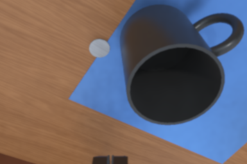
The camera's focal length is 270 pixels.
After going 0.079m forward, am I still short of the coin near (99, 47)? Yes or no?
Yes

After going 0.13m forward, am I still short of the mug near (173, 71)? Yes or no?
Yes

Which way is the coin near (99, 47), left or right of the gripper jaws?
Left

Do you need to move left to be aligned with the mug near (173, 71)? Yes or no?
No

